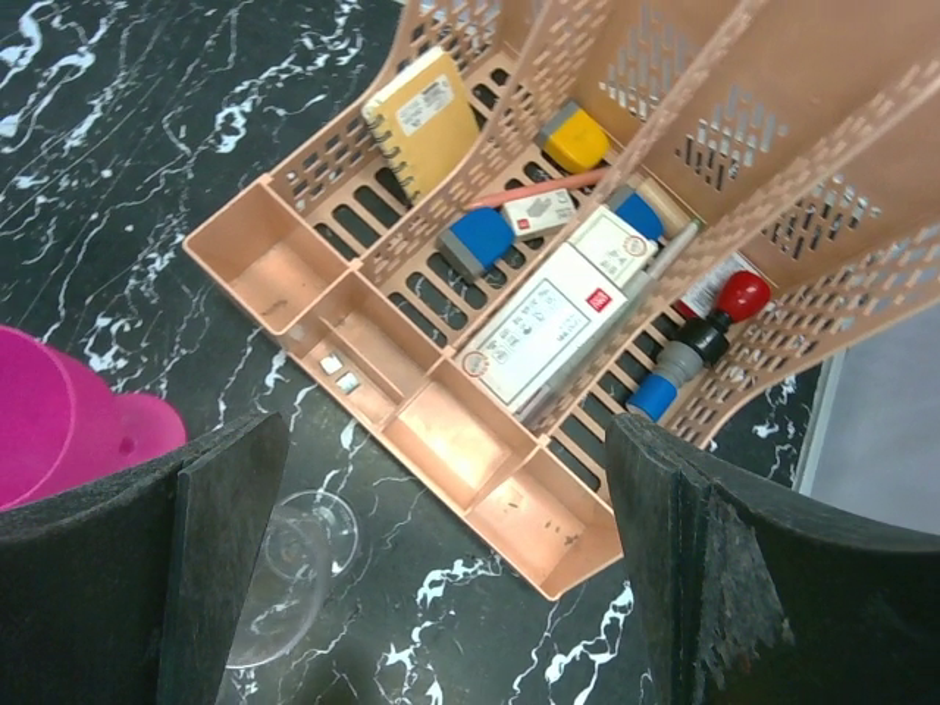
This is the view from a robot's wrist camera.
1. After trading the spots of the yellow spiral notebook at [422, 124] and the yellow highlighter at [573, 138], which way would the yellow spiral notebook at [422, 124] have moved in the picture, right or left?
right
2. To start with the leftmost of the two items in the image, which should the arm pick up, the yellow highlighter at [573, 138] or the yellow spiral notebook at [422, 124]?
the yellow spiral notebook
